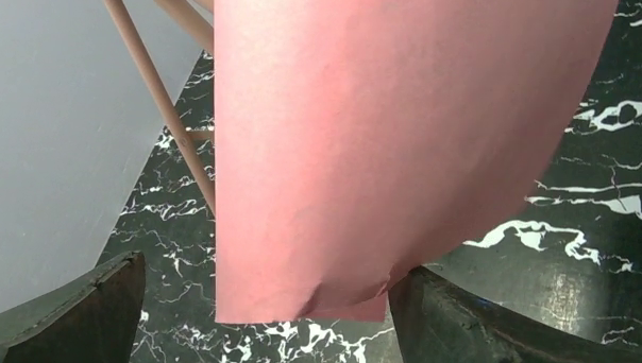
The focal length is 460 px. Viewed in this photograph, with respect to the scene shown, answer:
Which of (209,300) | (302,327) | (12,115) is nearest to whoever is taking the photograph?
(302,327)

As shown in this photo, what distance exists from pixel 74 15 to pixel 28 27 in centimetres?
7.6

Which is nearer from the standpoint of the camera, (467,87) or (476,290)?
(467,87)

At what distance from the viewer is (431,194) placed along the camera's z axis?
0.396 ft

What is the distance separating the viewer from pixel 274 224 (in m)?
0.115

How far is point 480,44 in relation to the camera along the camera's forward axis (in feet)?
0.375

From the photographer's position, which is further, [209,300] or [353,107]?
[209,300]

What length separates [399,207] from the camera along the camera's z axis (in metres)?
0.119

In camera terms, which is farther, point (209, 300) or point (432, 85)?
point (209, 300)

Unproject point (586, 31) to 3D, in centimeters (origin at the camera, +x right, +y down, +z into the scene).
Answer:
(6.9, -3.9, 13.0)

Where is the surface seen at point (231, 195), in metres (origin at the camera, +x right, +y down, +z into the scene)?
(-0.024, 0.004, 0.121)

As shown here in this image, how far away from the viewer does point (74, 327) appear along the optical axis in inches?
3.61

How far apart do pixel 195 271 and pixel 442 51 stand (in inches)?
19.75

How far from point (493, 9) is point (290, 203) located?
0.215 feet

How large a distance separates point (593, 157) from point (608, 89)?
6.3cm

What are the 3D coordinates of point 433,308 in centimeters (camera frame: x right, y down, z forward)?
(2.7, 3.1, 11.2)

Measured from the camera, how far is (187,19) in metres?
0.362

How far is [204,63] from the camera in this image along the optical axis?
0.836 meters

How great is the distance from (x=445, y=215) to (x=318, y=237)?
0.036 meters

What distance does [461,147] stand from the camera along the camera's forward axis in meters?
0.119

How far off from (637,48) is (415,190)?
1.214 ft

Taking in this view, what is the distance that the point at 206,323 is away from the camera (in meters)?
0.498

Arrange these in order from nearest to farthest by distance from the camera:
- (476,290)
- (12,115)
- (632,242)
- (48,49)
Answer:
(632,242) < (476,290) < (12,115) < (48,49)
